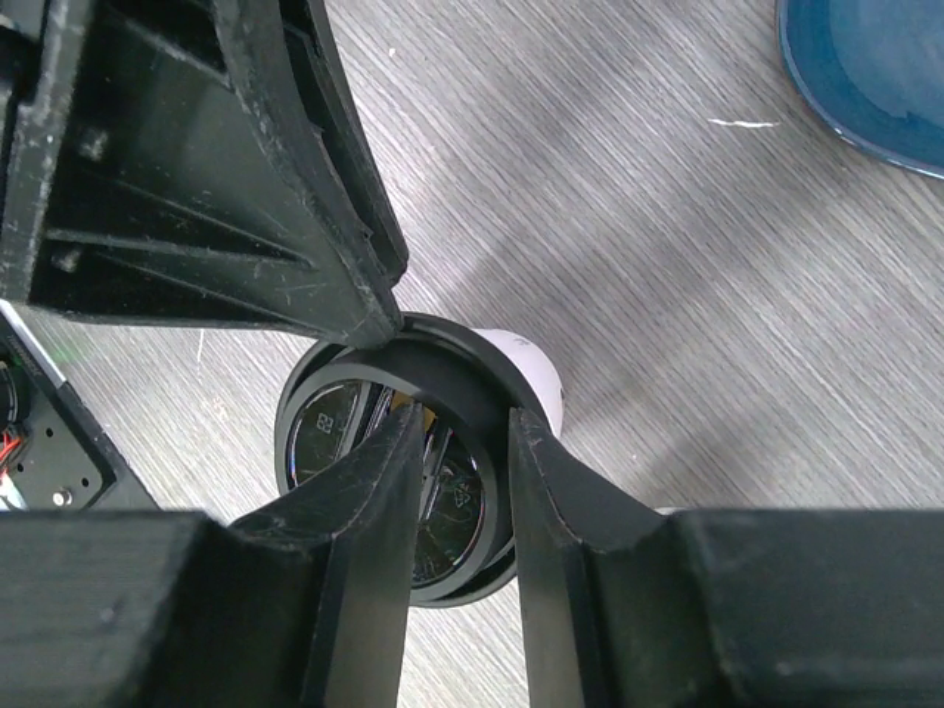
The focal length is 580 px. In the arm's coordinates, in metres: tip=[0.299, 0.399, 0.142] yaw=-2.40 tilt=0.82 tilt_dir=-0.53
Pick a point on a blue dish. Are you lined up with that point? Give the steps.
Blue dish: pixel (863, 59)
Where the gripper would land, going straight down: (463, 423)
Offset right in the picture: about 0.114 m
Offset up in the picture: about 0.118 m
Picture right, in the arm's axes = (cos(yaw), sin(yaw)) = (cos(-2.40), sin(-2.40)) = (-0.737, -0.675)
Picture up, in the arm's axes = (-sin(yaw), cos(yaw)) = (0.675, -0.737)
Move = offset right * picture right + offset up * picture up = 0.114 * (-0.737, -0.675) + 0.118 * (0.675, -0.737) = (-0.004, -0.164) m
New position = tip + move = (0.299, 0.399) + (-0.004, -0.164) = (0.295, 0.235) m
Distance to move = sqrt((-0.004)^2 + (-0.164)^2) = 0.164 m
Lined up (within 0.02 m)? 0.164 >= 0.02, so no
